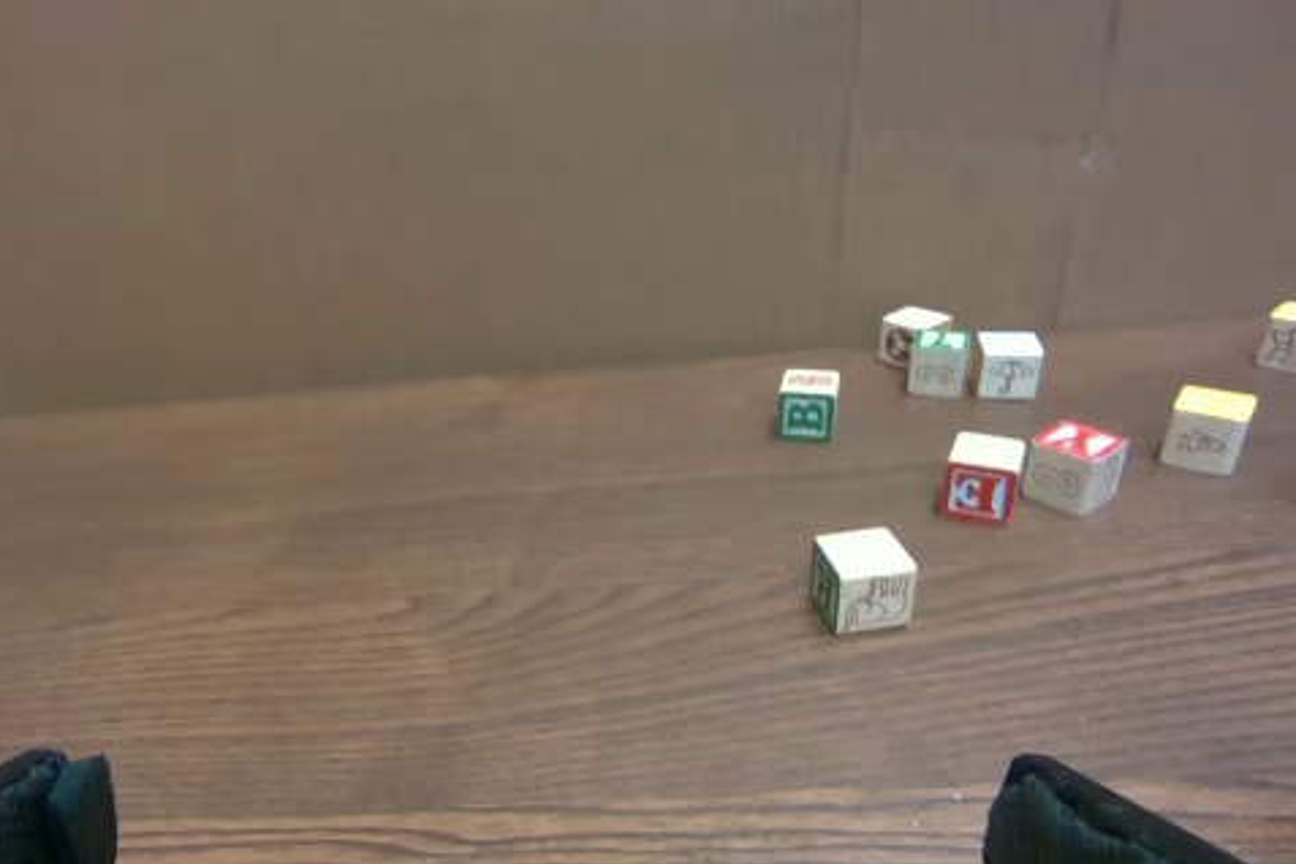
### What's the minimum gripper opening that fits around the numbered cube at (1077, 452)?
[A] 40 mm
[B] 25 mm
[A] 40 mm

